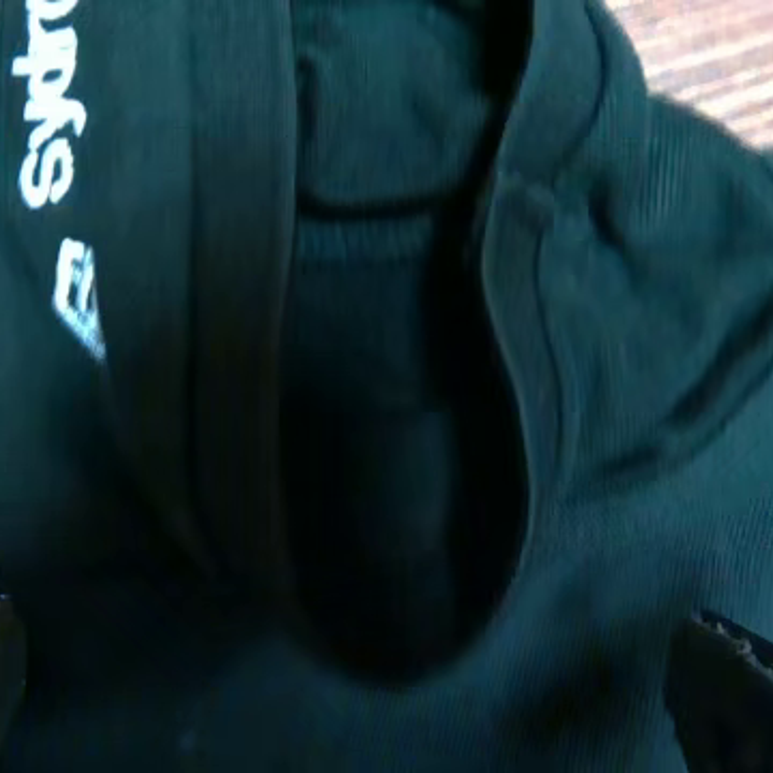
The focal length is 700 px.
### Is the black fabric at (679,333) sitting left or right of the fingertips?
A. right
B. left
A. right

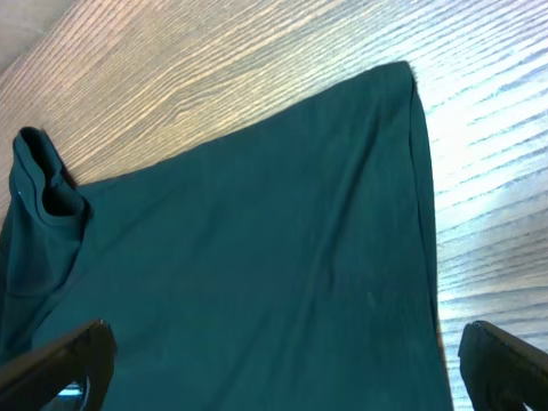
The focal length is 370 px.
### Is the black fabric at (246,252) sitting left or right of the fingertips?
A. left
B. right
A. left

